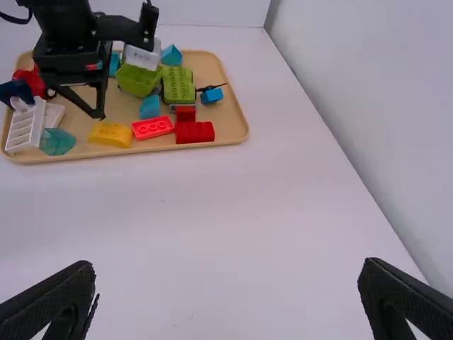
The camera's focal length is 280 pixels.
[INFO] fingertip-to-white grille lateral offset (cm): left 29
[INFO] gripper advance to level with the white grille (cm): 31
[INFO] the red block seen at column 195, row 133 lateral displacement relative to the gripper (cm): left 6
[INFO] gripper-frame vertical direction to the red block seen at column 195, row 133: down
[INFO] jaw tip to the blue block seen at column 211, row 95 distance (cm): 44
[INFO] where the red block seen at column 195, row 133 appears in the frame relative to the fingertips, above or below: above
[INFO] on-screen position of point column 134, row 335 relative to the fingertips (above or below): below
